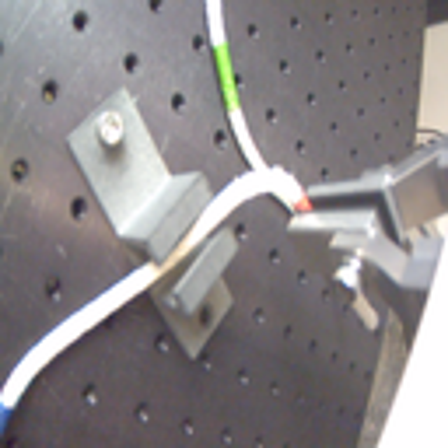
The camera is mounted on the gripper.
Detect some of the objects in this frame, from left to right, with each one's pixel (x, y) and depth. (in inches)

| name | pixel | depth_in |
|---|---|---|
| silver screw | [110, 127] | 5.2 |
| gray metal bracket | [148, 208] | 5.4 |

